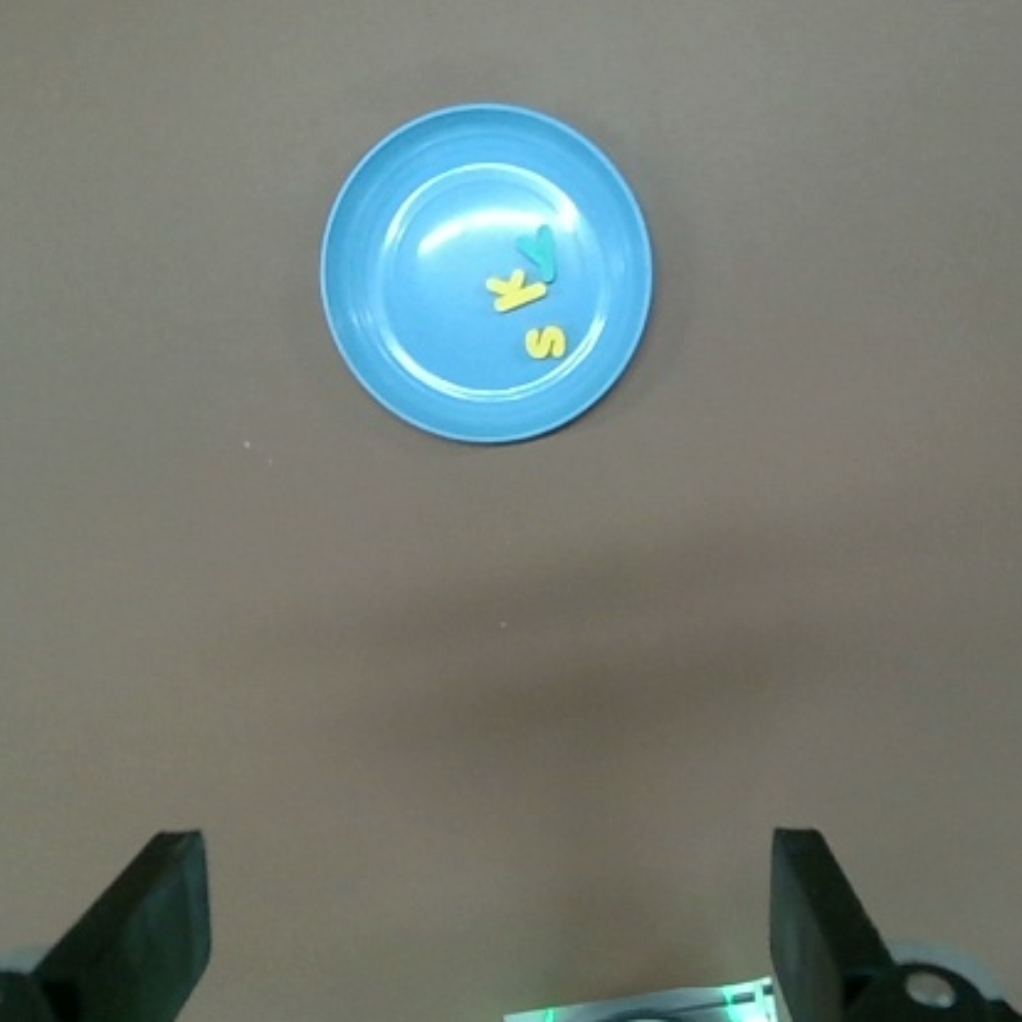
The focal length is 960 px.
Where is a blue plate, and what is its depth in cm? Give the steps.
Location: (487, 275)
Edges: (486, 104), (486, 440)
Apparent span = 440 - 104 = 336 px
Real span ~ 19.7 cm
Distance from the camera = focal length * real span / apparent span = 960 * 19.7 / 336 = 56.3 cm
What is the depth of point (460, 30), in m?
0.565
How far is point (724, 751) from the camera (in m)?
0.644
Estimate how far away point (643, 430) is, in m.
0.606
